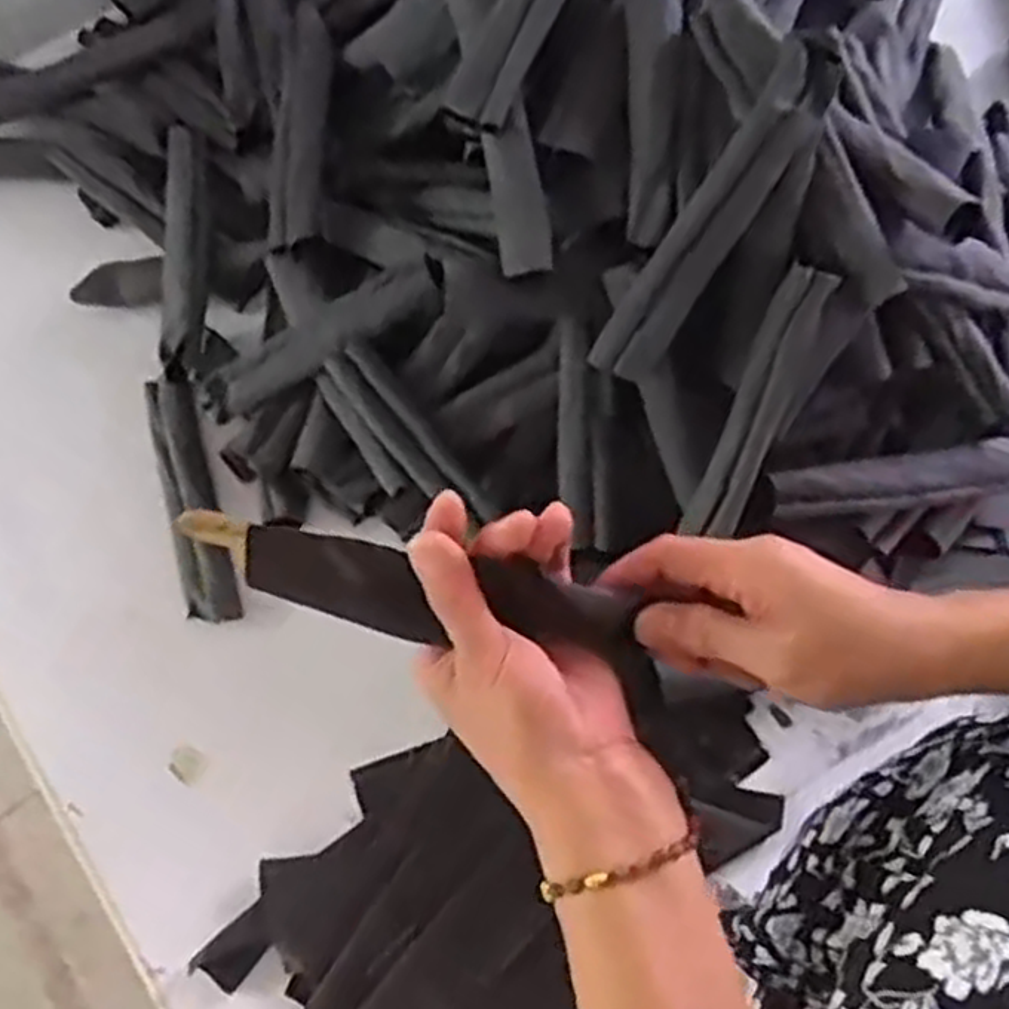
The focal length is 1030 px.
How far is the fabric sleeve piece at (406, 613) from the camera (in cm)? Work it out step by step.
Edge pixels: (242, 567), (637, 618)
Real span ≈ 16.6 cm
Apparent span = √((637 − 242)² + (618 − 567)²) = 398 px
Distance = focal length × real span ÷ apparent span = 1030 × 16.6 ÷ 398 = 43.0 cm
